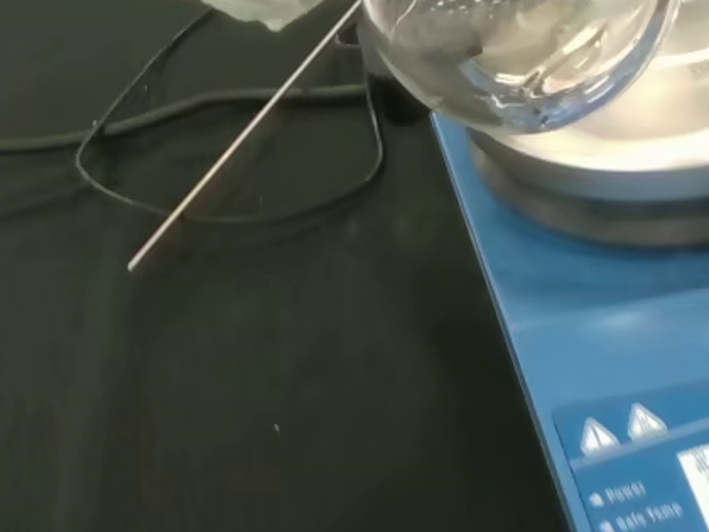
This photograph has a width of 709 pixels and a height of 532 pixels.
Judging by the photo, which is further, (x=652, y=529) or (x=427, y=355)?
(x=427, y=355)

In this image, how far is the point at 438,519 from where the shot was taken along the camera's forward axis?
32.5cm

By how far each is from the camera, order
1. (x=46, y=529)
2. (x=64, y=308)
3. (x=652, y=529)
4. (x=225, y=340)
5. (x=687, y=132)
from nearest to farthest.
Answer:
1. (x=652, y=529)
2. (x=687, y=132)
3. (x=46, y=529)
4. (x=225, y=340)
5. (x=64, y=308)

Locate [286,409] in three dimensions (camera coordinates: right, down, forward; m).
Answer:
(-0.025, 0.053, 0.380)

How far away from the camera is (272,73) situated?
22.34 inches

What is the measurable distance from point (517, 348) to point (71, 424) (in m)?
0.20

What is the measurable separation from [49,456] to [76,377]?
0.130ft

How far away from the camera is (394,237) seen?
434 millimetres

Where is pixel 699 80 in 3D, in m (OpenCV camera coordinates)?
(0.097, -0.052, 0.287)

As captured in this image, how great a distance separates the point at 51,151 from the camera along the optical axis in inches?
22.67

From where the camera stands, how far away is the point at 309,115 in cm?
52.4

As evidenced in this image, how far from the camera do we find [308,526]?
339mm

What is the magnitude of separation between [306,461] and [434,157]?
0.17m

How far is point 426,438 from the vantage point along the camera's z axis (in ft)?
1.15

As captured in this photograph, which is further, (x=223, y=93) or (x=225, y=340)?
(x=223, y=93)

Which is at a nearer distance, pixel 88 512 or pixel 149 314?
pixel 88 512

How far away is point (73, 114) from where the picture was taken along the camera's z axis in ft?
1.97

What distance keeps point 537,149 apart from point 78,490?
212 mm

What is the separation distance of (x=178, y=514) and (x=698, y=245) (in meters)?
0.20

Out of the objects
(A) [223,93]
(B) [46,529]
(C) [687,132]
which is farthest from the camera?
(A) [223,93]

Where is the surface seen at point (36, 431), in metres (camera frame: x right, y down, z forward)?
(-0.125, 0.065, 0.413)

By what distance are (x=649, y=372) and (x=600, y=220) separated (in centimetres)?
4.9

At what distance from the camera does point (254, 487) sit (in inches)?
14.10
